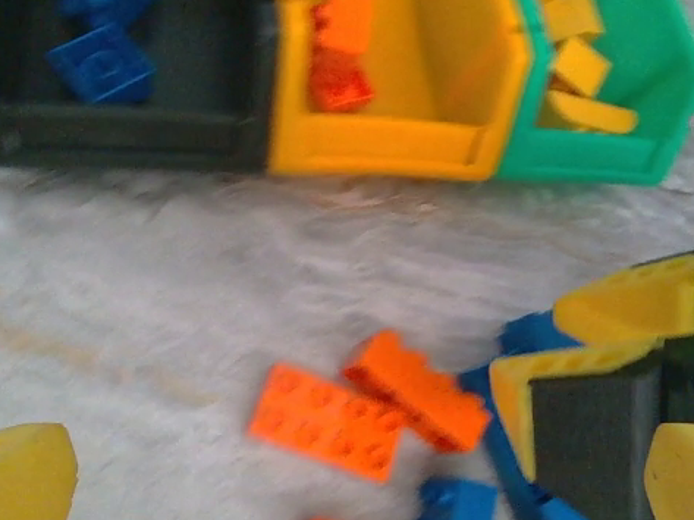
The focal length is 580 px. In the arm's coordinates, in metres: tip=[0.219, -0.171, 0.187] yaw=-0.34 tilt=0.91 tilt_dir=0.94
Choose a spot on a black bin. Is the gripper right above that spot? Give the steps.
Black bin: at (112, 137)
Going straight down, the gripper lands at: (223, 476)
Offset right in the image ~ -0.063 m
Offset up in the image ~ 0.130 m
Image right, in the arm's axes = (cos(yaw), sin(yaw)) = (cos(-0.34), sin(-0.34)) = (0.943, -0.333)
Image up, in the arm's axes = (-sin(yaw), cos(yaw)) = (0.333, 0.943)
Move = offset right * image right + offset up * image up = -0.063 * (0.943, -0.333) + 0.130 * (0.333, 0.943) = (-0.016, 0.144) m
Goal = tip + move = (0.219, -0.171) + (-0.016, 0.144) = (0.203, -0.027) m
Distance to move = sqrt((-0.016)**2 + 0.144**2) = 0.145 m
Lined up (within 0.02 m)? 0.145 >= 0.02, so no
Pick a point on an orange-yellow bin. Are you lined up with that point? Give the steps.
Orange-yellow bin: at (374, 152)
Going straight down, the gripper lands at: (223, 476)
Offset right in the image ~ 0.054 m
Offset up in the image ~ 0.144 m
Image right, in the arm's axes = (cos(yaw), sin(yaw)) = (cos(-0.34), sin(-0.34)) = (0.943, -0.333)
Image up, in the arm's axes = (-sin(yaw), cos(yaw)) = (0.333, 0.943)
Move = offset right * image right + offset up * image up = 0.054 * (0.943, -0.333) + 0.144 * (0.333, 0.943) = (0.099, 0.118) m
Goal = tip + move = (0.219, -0.171) + (0.099, 0.118) = (0.318, -0.053) m
Distance to move = sqrt(0.099**2 + 0.118**2) = 0.154 m
Lined up (within 0.02 m)? 0.154 >= 0.02, so no
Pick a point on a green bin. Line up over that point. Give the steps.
Green bin: at (594, 157)
Going straight down, the gripper lands at: (223, 476)
Offset right in the image ~ 0.185 m
Offset up in the image ~ 0.165 m
Image right, in the arm's axes = (cos(yaw), sin(yaw)) = (cos(-0.34), sin(-0.34)) = (0.943, -0.333)
Image up, in the arm's axes = (-sin(yaw), cos(yaw)) = (0.333, 0.943)
Move = offset right * image right + offset up * image up = 0.185 * (0.943, -0.333) + 0.165 * (0.333, 0.943) = (0.229, 0.094) m
Goal = tip + move = (0.219, -0.171) + (0.229, 0.094) = (0.448, -0.077) m
Distance to move = sqrt(0.229**2 + 0.094**2) = 0.248 m
Lined up to begin with (within 0.02 m)? 0.248 >= 0.02, so no
